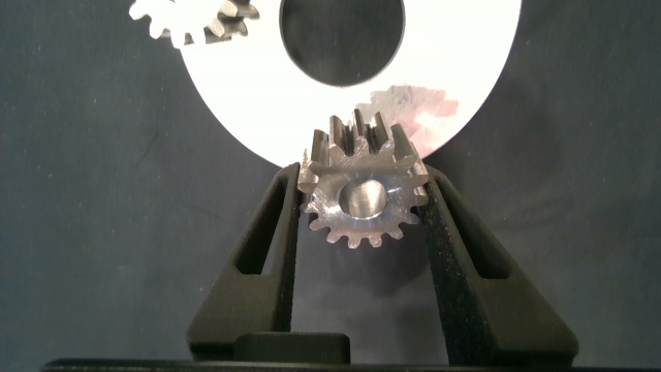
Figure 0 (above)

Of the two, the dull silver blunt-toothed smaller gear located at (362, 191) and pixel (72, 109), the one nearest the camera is the dull silver blunt-toothed smaller gear located at (362, 191).
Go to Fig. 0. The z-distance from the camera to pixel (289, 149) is 6 inches.
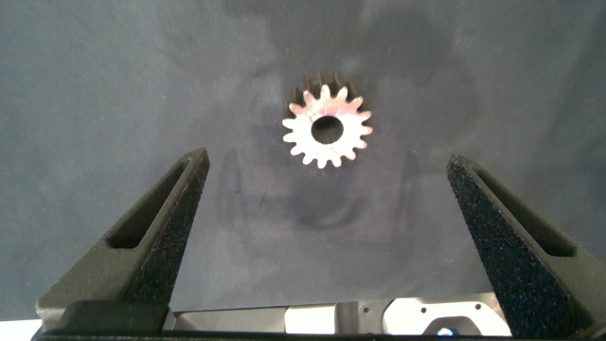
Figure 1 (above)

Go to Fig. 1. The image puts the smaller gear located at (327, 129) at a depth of 6 inches.
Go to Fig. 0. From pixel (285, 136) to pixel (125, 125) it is 3 inches.
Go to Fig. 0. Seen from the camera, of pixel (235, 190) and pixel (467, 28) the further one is pixel (235, 190).
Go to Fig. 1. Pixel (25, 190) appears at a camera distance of 7 inches.
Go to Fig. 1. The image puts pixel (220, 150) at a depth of 7 inches.
